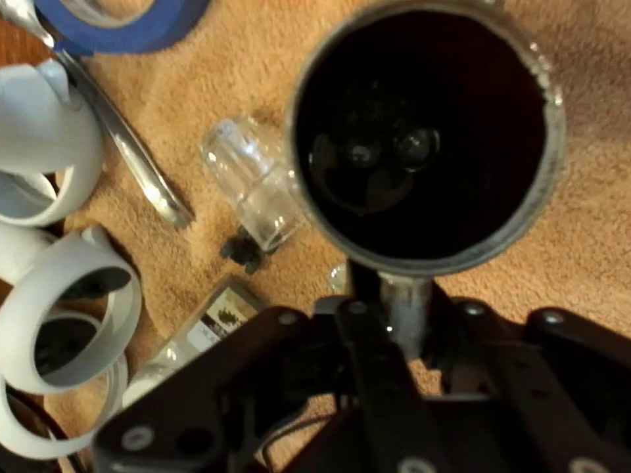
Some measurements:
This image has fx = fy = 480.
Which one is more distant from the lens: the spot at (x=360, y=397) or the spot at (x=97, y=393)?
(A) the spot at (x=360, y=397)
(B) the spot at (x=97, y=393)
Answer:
B
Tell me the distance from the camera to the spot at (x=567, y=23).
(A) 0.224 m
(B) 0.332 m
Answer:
A
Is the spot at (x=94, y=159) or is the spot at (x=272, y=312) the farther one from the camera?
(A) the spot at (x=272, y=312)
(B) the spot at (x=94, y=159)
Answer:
B
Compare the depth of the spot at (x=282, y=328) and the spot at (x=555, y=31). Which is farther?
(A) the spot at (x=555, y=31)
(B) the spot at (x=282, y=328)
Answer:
A
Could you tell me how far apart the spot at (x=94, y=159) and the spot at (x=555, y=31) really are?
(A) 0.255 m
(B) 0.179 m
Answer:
A
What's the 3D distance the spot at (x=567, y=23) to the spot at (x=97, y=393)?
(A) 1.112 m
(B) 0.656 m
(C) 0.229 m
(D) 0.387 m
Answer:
D
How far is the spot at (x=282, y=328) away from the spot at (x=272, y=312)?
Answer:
0.007 m
